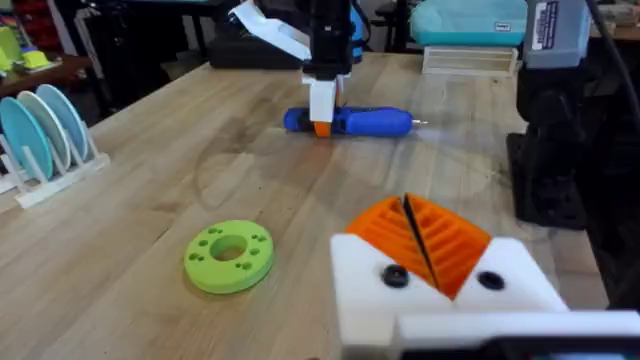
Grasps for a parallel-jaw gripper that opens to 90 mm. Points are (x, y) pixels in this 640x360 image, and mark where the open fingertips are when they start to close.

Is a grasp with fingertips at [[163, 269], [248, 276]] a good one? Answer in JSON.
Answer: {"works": false, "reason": "finger_hits_object"}

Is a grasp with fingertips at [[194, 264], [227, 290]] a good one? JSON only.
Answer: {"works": false, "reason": "too_narrow"}

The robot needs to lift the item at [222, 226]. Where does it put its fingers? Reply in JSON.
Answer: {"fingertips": [[181, 272], [266, 283]]}

